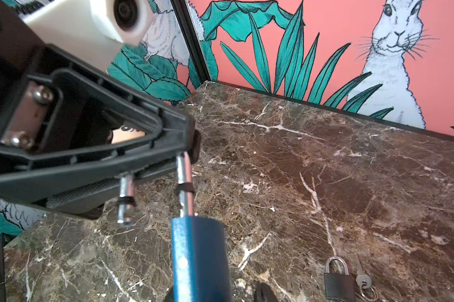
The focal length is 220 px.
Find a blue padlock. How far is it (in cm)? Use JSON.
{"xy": [198, 272], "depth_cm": 7.4}
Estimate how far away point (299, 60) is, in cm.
49.2
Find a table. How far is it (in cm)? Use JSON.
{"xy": [380, 188], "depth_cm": 33.4}
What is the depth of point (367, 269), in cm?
27.6
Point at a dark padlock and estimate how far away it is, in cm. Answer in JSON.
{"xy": [339, 285], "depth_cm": 26.6}
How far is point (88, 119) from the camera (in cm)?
11.3
